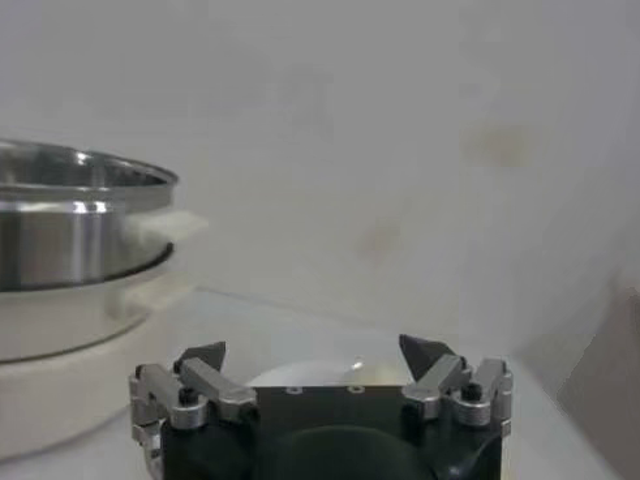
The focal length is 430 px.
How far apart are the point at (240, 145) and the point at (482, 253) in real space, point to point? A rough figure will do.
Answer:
41 centimeters.
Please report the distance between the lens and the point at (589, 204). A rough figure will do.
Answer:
65 centimeters.
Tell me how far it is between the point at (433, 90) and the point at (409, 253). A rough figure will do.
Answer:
24 centimeters.
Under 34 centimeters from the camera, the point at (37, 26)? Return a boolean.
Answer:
False
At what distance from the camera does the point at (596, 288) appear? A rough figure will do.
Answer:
67 centimeters.
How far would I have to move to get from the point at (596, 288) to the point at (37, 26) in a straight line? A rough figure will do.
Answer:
96 centimeters.
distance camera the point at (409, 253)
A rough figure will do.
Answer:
68 centimeters.
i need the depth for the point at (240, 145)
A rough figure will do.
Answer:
67 centimeters.
